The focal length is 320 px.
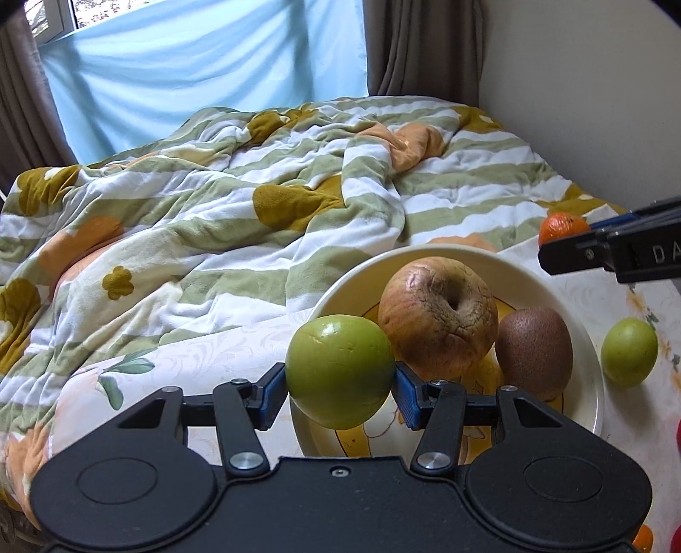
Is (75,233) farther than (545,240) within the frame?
Yes

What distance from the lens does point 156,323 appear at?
1.481 ft

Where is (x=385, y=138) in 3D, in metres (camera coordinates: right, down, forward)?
(0.105, -0.371, 0.670)

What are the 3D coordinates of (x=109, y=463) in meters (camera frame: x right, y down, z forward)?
(-0.051, 0.037, 0.049)

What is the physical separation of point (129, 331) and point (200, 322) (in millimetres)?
146

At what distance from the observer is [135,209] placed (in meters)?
0.58

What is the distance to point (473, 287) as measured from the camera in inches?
6.27

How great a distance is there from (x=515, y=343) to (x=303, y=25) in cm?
129.5

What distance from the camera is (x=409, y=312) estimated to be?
15.3 centimetres

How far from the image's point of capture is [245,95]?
1.02 meters

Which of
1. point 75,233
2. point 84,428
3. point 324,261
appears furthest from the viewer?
point 75,233

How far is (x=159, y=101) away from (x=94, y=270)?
0.88m

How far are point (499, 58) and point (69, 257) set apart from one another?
1412mm

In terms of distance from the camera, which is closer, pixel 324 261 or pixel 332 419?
pixel 332 419

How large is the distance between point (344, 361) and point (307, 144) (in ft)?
2.43

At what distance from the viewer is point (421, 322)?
0.487 feet

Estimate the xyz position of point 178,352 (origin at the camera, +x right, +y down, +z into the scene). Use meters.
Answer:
(-0.126, 0.043, 0.223)

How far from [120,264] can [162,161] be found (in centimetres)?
30.0

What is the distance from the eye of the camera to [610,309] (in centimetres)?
21.0

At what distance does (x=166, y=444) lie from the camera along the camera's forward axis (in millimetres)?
60

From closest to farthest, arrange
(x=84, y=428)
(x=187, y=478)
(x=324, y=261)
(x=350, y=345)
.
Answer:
1. (x=187, y=478)
2. (x=350, y=345)
3. (x=84, y=428)
4. (x=324, y=261)

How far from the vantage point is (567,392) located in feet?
0.53

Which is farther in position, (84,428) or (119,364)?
(119,364)
